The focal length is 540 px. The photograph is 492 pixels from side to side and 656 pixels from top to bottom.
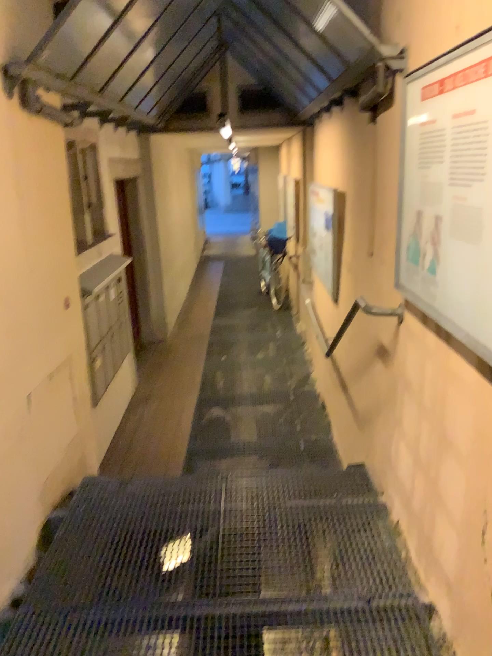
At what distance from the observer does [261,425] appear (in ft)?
15.3

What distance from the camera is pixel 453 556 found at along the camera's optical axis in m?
1.92

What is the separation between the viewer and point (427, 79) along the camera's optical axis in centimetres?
192

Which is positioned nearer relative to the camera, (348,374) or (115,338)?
(348,374)

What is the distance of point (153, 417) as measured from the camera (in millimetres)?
4902

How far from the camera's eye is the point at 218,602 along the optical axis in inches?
85.6

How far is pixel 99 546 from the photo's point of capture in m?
2.53

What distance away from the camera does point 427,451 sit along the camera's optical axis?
7.12 ft

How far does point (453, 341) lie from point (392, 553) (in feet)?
3.48

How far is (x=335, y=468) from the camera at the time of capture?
3186 millimetres

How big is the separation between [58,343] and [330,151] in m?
2.67

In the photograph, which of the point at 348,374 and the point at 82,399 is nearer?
the point at 82,399

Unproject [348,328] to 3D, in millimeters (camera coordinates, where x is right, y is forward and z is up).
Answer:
(724, 3791, -50)

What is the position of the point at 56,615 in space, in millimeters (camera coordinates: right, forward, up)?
(-742, 2137, -1159)

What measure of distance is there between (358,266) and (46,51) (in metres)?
2.18

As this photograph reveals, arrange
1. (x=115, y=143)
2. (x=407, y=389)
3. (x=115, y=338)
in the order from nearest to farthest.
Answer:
(x=407, y=389), (x=115, y=338), (x=115, y=143)

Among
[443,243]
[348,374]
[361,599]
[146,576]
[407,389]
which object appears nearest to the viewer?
[443,243]

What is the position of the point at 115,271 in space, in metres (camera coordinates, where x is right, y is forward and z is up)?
(-1.12, 4.68, 0.42)

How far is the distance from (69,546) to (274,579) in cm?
99

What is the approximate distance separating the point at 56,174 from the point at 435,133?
199 centimetres

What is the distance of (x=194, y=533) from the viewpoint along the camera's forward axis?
8.55ft

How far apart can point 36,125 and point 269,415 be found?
306 centimetres
